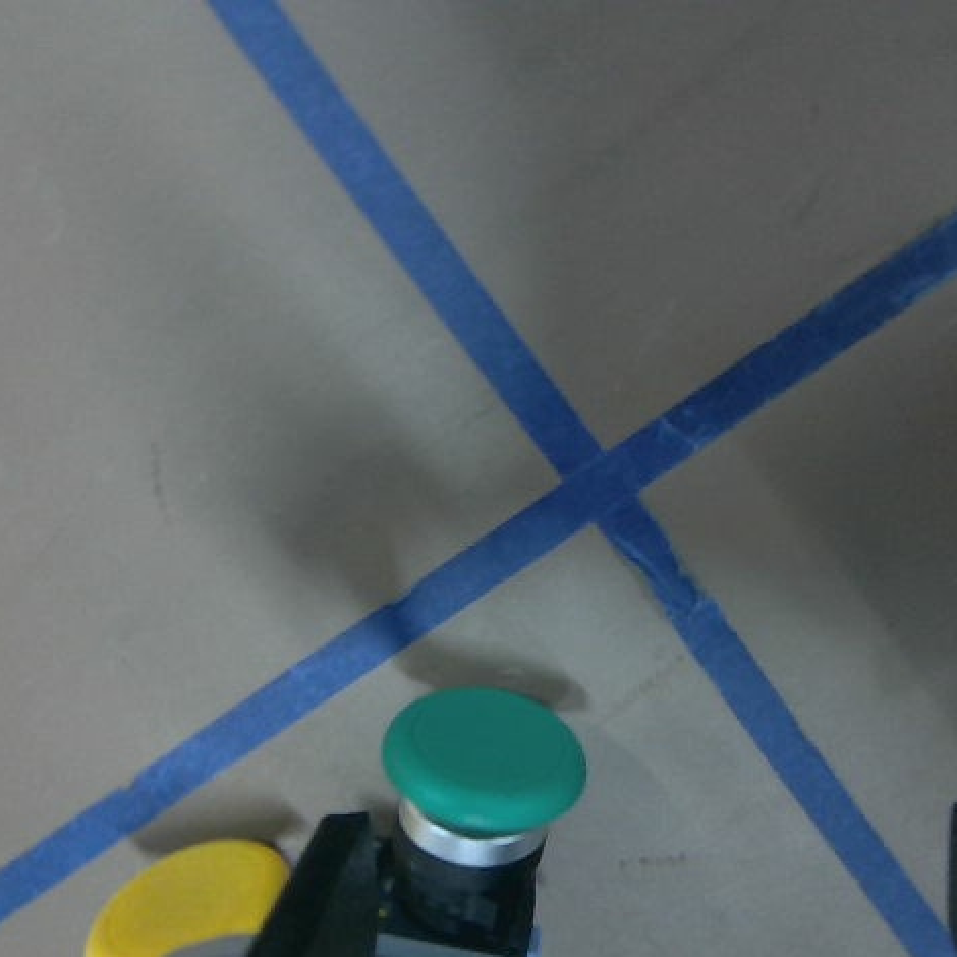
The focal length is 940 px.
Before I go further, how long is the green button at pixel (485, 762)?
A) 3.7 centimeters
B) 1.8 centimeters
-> A
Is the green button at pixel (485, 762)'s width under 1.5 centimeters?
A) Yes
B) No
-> B
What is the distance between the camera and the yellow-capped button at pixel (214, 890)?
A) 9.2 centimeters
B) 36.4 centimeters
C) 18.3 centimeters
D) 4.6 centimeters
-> C
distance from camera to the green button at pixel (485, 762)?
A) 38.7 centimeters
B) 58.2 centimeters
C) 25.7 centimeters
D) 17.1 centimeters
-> D
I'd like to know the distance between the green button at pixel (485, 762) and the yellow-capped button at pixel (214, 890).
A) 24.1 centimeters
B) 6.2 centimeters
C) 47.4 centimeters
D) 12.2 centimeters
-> B
